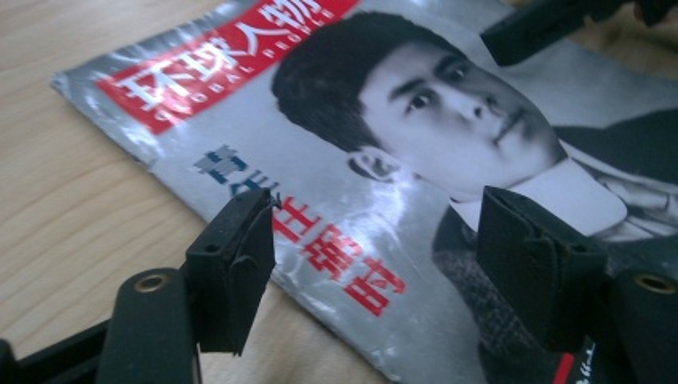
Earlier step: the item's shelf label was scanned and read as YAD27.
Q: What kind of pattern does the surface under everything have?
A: Light wood grain
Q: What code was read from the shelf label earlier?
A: The shelf label was read as YAD27.
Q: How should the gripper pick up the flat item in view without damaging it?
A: Grip it gently by an edge and lift slowly so it doesn't crease or tear.
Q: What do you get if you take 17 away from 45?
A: Taking 17 away from 45 leaves 28.
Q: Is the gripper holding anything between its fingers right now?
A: No, it looks empty
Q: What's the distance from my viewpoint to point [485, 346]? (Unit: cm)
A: I'd estimate 11.2 cm.
